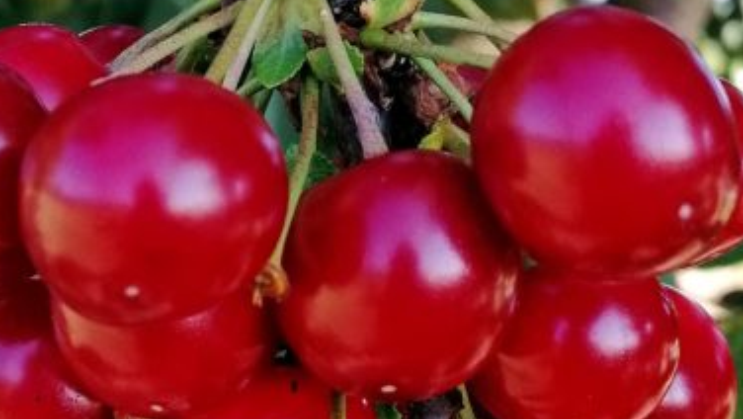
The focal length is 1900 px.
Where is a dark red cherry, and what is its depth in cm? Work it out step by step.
Pixel: (151, 196)
Endpoints: (26, 238), (281, 155)
Apparent span = sqrt((281 - 26)^2 + (238 - 155)^2) = 268 px
Physical span ≈ 2.2 cm
Depth = focal length * physical span / apparent span = 1900 * 2.2 / 268 = 15.6 cm
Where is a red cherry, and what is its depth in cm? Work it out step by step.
Pixel: (605, 143)
Endpoints: (520, 36), (692, 257)
Apparent span = sqrt((692 - 520)^2 + (257 - 36)^2) = 280 px
Physical span ≈ 2.3 cm
Depth = focal length * physical span / apparent span = 1900 * 2.3 / 280 = 15.6 cm
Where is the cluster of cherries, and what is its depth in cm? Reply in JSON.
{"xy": [360, 325], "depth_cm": 15.6}
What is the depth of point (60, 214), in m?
0.153
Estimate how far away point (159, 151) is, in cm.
15.2
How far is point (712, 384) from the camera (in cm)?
19.5
